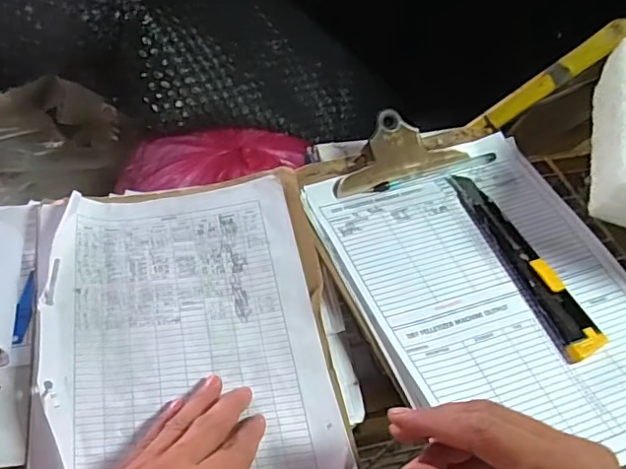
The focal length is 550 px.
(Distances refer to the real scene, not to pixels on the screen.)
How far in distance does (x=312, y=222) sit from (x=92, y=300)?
196 mm

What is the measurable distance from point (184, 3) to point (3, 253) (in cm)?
99.3

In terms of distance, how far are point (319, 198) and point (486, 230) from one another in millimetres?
146

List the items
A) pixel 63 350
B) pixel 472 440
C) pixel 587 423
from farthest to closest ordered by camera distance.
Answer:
1. pixel 587 423
2. pixel 63 350
3. pixel 472 440

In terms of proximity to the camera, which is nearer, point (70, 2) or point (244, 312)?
point (244, 312)

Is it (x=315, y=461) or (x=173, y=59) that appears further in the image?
(x=173, y=59)

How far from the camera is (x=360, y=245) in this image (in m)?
0.472

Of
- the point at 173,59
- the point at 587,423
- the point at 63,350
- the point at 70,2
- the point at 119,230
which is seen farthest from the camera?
the point at 173,59

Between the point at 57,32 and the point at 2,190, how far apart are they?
0.587 m

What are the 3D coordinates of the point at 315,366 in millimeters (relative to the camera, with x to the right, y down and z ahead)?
(1, 100, 418)

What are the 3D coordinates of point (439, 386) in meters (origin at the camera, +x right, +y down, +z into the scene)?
(0.087, 0.109, 0.404)

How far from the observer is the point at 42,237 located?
43.3 centimetres

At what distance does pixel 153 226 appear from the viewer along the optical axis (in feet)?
1.547

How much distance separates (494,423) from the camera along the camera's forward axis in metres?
0.309

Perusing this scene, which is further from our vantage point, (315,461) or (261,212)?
(261,212)

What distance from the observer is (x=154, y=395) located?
38.1cm

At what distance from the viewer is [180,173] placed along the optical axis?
4.234ft

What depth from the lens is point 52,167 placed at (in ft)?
4.878

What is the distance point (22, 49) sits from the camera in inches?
44.41

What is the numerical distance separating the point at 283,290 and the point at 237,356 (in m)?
0.068

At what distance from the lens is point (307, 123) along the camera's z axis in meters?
1.555

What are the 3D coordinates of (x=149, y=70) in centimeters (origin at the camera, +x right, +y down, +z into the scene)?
(-37.5, -37.4, 122.4)

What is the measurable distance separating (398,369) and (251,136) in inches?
42.41
